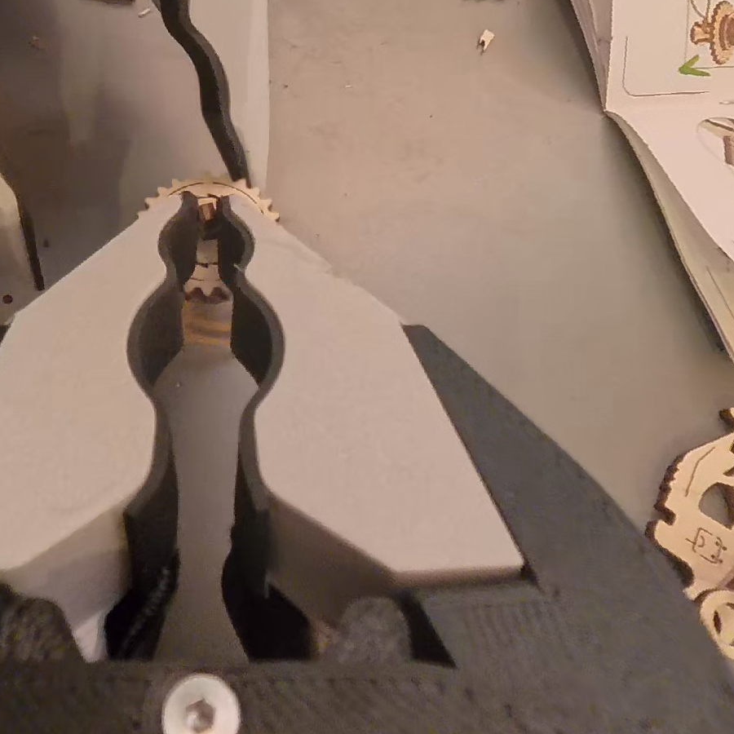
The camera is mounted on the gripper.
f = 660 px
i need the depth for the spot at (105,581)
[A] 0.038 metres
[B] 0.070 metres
B
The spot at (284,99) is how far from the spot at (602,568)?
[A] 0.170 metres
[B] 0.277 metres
A
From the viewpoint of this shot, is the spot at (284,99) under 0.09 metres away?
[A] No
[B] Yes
A
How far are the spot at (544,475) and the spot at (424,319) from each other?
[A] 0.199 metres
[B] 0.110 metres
B
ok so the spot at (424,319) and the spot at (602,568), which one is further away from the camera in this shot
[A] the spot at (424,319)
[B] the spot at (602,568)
A
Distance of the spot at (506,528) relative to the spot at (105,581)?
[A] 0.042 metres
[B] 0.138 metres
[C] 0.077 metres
A
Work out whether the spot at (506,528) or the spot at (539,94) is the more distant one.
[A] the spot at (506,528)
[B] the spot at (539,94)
B
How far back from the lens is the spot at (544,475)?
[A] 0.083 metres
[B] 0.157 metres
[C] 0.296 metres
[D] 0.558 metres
A
